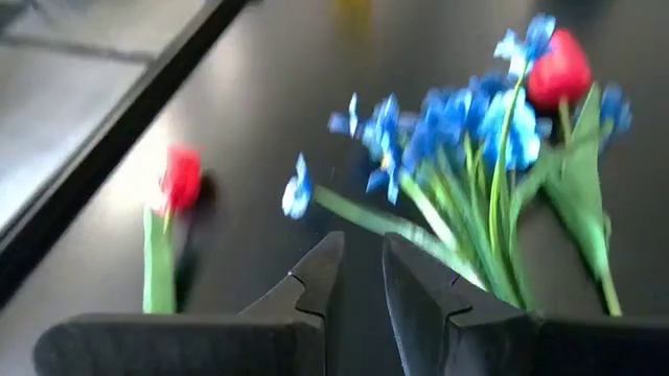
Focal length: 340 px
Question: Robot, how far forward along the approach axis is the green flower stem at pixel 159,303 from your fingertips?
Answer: 7.0 cm.

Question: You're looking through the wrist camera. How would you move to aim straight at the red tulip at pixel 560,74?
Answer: 12.7 cm to the right, 5.2 cm up.

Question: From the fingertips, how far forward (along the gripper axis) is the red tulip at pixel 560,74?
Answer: 12.2 cm.

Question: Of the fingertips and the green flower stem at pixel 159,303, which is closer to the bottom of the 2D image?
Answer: The green flower stem at pixel 159,303.

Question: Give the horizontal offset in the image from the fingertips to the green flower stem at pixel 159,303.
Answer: 11.7 cm to the left.

